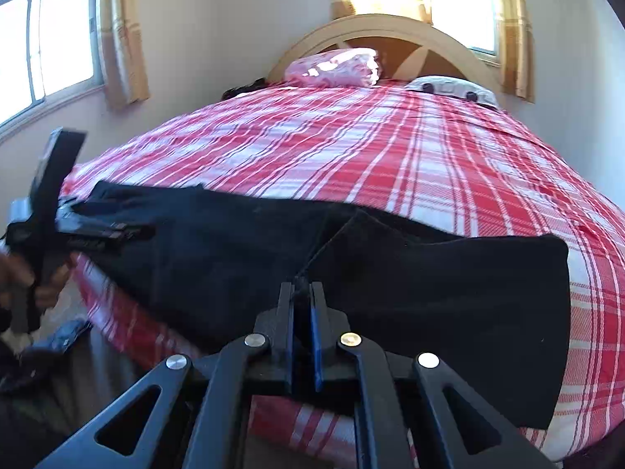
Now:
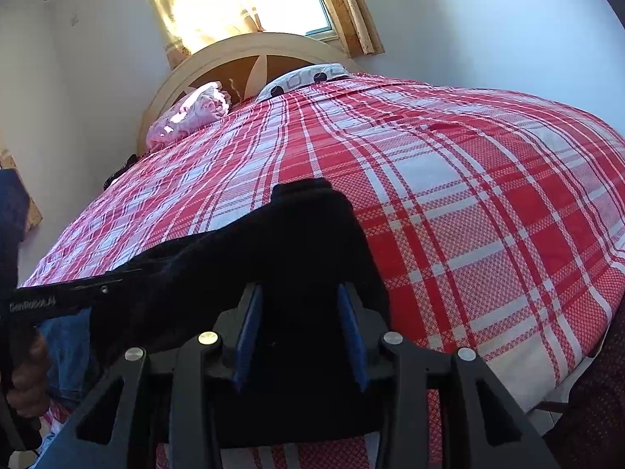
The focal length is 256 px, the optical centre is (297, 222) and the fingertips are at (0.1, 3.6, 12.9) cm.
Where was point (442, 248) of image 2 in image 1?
[570, 330]
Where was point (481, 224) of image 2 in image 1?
[587, 326]
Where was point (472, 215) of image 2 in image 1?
[585, 316]
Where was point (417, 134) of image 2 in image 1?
[571, 227]
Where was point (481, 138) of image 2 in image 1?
[606, 259]
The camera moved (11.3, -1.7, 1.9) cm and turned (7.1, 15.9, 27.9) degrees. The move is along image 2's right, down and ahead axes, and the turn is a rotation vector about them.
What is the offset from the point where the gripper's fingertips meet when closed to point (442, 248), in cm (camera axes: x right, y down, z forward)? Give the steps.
Match in image 1: (570, 330)
Lens distortion: too large to triangulate
Depth by eye ≈ 13.1 cm
Right of the camera ≈ 8.4 cm
Down from the camera ≈ 1.5 cm
From the fingertips = (right, down, depth) − fingertips = (8.4, 1.5, 13.1) − (0.1, 3.6, 12.9) = (8.3, -2.1, 0.2) cm
Is that point where the fingertips would close? no
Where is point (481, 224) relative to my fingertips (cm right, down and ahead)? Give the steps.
Match in image 1: (587, 326)
Lens distortion: too large to triangulate
Depth by eye ≈ 12.9 cm
Right of the camera ≈ 11.5 cm
Down from the camera ≈ 0.1 cm
From the fingertips = (right, down, depth) − fingertips = (11.5, 0.1, 12.9) − (0.1, 3.6, 12.9) = (11.4, -3.5, 0.0) cm
Is that point where the fingertips would close? no
